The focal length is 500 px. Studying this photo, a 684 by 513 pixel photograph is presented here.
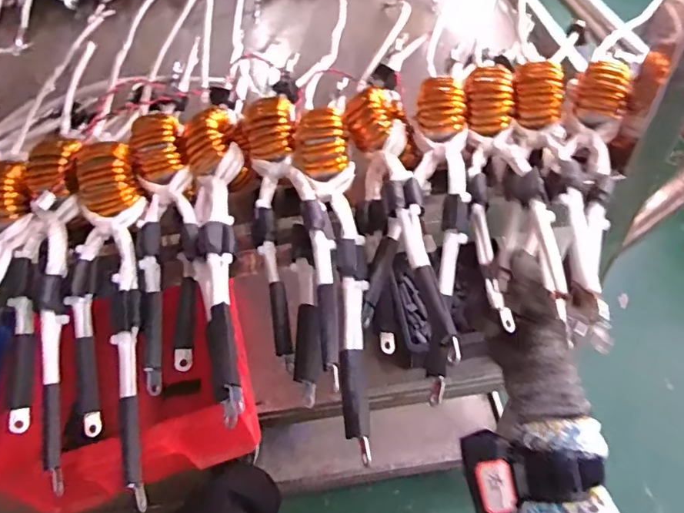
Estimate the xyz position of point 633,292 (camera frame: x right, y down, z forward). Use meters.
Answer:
(0.818, 0.100, 1.399)

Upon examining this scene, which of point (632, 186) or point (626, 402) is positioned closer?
point (632, 186)

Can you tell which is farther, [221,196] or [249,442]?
[249,442]

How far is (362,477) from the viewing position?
1.063 metres

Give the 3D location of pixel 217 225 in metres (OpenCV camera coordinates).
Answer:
(-0.096, -0.024, 0.390)

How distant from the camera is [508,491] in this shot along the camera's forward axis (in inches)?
14.53

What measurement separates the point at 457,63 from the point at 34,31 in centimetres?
69.5

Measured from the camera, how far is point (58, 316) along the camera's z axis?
15.55 inches

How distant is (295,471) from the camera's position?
3.521 ft

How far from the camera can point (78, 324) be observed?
15.71 inches

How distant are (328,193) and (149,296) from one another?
167 mm

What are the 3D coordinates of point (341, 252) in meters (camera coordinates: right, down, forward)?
(-0.001, -0.003, 0.375)

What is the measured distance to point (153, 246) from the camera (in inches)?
16.40

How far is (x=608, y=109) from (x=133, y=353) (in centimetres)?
44.1

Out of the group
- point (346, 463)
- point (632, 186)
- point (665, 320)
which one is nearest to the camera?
point (632, 186)

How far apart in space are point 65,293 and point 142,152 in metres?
0.136

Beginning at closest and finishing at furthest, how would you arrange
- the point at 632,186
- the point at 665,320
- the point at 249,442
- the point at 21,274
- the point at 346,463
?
the point at 21,274 → the point at 632,186 → the point at 249,442 → the point at 346,463 → the point at 665,320

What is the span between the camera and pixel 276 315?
40.5 centimetres

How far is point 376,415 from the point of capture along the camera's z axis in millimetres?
1079

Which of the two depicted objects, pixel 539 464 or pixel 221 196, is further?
pixel 221 196

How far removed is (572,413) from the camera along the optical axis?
366 mm

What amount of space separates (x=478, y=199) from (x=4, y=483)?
0.620m

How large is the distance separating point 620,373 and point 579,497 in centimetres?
127.3
